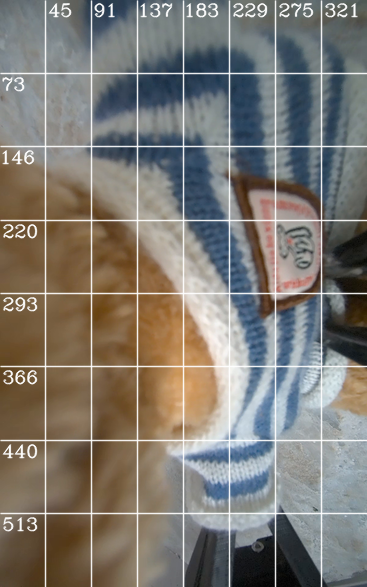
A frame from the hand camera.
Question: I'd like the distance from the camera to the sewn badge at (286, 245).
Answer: 5.9 cm

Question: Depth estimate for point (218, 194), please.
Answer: 5.3 cm

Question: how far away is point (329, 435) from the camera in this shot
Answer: 17.2 cm

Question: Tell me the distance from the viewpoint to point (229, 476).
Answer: 9.1 cm

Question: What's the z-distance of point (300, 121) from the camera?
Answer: 6.1 cm

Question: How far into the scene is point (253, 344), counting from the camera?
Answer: 5.8 cm

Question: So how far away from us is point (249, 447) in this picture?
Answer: 8.8 cm

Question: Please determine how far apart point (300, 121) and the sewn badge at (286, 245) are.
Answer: 3.7 cm

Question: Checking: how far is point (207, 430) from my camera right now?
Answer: 6.4 cm

